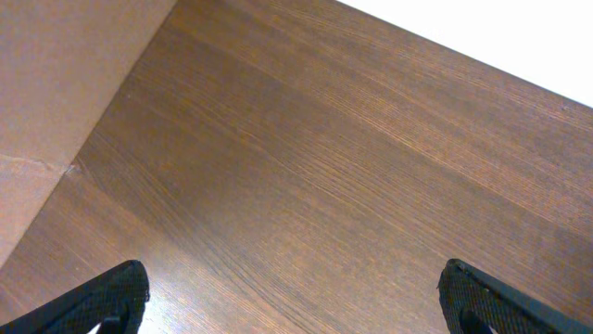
distance from camera to pixel 408,62?
A. 15.7 centimeters B. 25.5 centimeters C. 67.7 centimeters D. 41.6 centimeters
D
depth from camera for pixel 436,197
A. 37.8 centimeters B. 25.3 centimeters
A
Estimate the camera's range to pixel 459,321.
A. 18.4 centimeters B. 39.8 centimeters C. 85.7 centimeters D. 8.6 centimeters
D
Guess how far pixel 359,251 is from the lens.
A. 38.1 centimeters B. 76.6 centimeters
A
please estimate depth for pixel 458,160
A. 79.8 centimeters B. 26.4 centimeters C. 38.1 centimeters D. 55.2 centimeters
C
What's the distance from my viewpoint to pixel 143,167?
A. 24.2 centimeters B. 12.8 centimeters C. 45.4 centimeters
C
